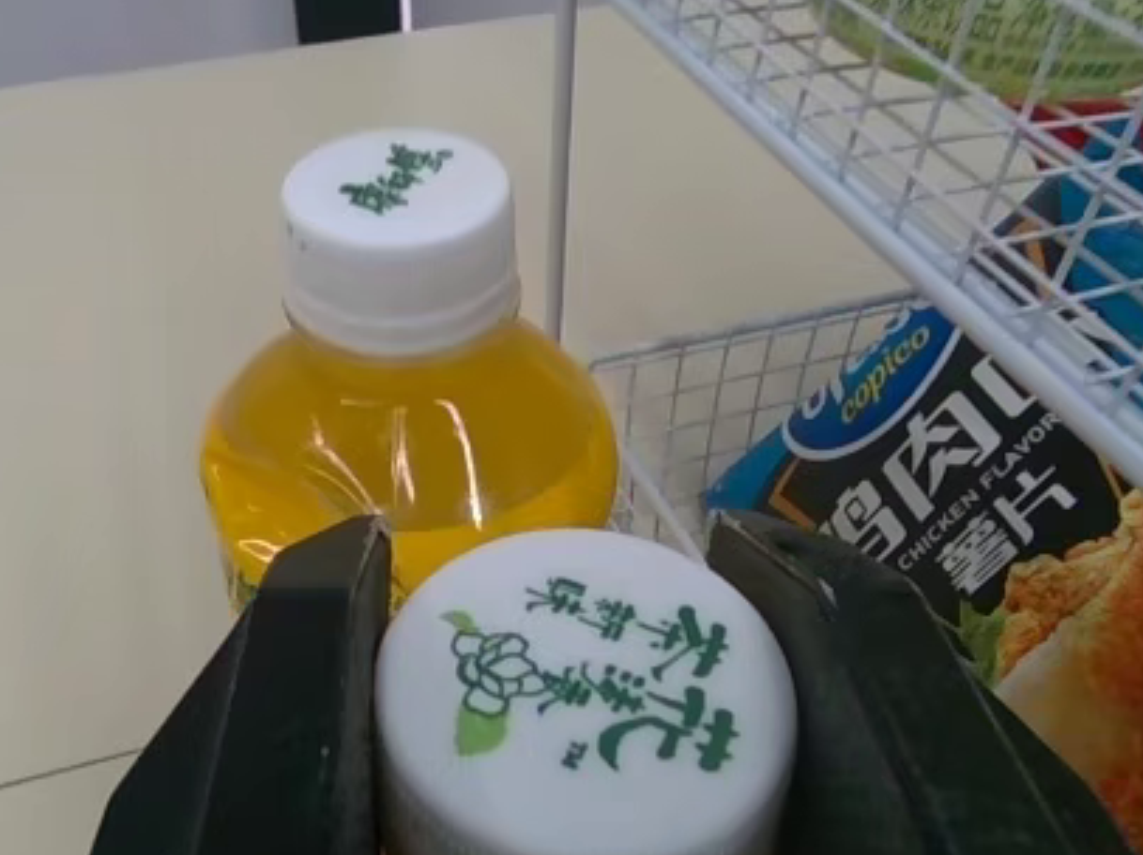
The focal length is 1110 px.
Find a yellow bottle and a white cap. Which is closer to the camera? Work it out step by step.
Yellow bottle: pixel (412, 406), depth: about 14.4 cm
White cap: pixel (586, 710), depth: about 7.6 cm
Compare the depths: 7.6 < 14.4
Closer to the camera: white cap
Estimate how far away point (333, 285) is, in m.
0.134
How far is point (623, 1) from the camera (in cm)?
19.2
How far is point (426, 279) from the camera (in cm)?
13.2
